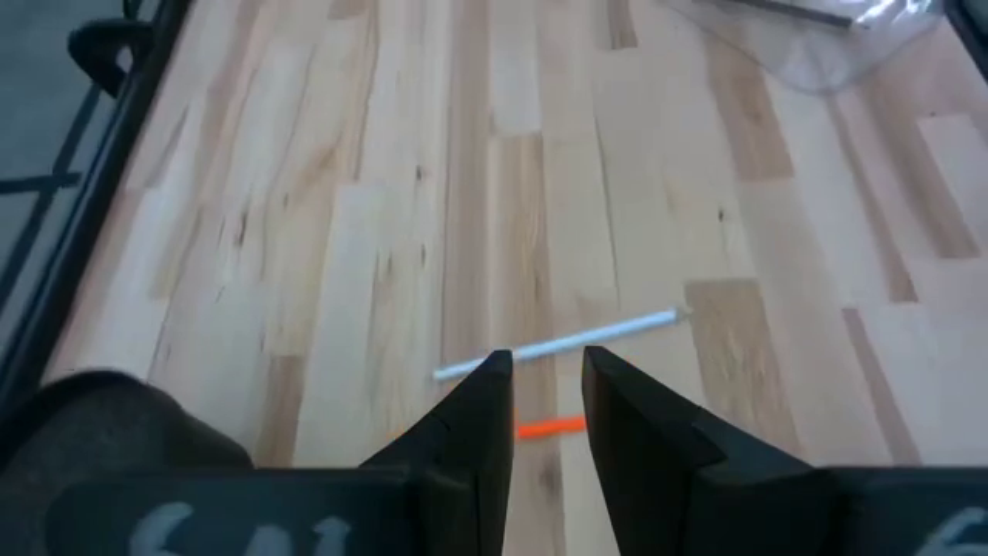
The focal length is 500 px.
**Question:** If pixel rows were numbered from the bottom of the photo upward, which of the orange pencil @ [564, 425] or the white pencil @ [659, 318] would sit on a lower-numbered row?
**Answer:** the orange pencil

**Question:** If the image were rotated by four quarter turns, would the white pencil @ [659, 318] sit on the left or right?
**Answer:** right

